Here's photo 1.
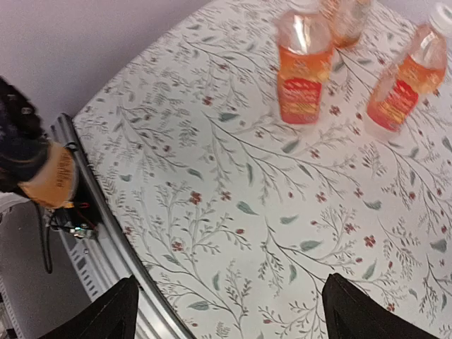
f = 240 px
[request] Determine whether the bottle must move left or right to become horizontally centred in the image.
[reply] Left
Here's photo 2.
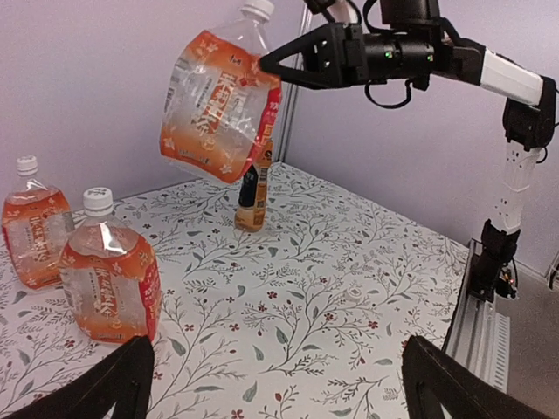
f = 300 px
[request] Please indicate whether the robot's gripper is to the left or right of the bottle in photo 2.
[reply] Right
